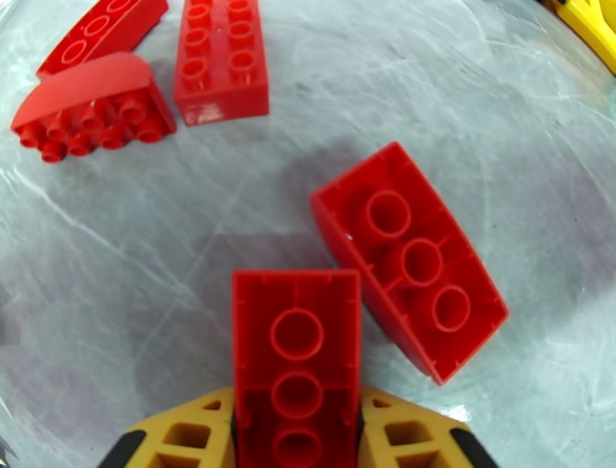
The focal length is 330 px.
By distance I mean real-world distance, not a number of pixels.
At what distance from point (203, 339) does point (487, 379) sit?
106 millimetres

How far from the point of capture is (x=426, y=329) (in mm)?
85

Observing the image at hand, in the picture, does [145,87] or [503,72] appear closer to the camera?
[145,87]

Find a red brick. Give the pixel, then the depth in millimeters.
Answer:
(296,339), 79 millimeters

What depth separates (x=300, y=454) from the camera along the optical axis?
2.76 inches

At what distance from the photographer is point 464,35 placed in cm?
13.1

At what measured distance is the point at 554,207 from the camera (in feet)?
0.379

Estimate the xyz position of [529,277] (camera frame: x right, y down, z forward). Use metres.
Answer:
(0.096, 0.015, 0.108)

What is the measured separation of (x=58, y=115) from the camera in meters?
0.077

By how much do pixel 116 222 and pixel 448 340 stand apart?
11.5cm

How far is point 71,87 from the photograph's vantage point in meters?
0.076

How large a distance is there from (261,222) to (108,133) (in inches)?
2.49

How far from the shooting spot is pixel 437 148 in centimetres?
11.4

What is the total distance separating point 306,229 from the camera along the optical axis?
0.105 m

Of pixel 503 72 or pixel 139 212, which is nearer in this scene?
pixel 139 212

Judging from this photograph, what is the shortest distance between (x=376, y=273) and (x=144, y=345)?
78 mm

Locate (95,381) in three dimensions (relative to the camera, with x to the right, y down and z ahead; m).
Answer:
(-0.074, 0.051, 0.090)

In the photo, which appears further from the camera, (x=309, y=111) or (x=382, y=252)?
(x=309, y=111)
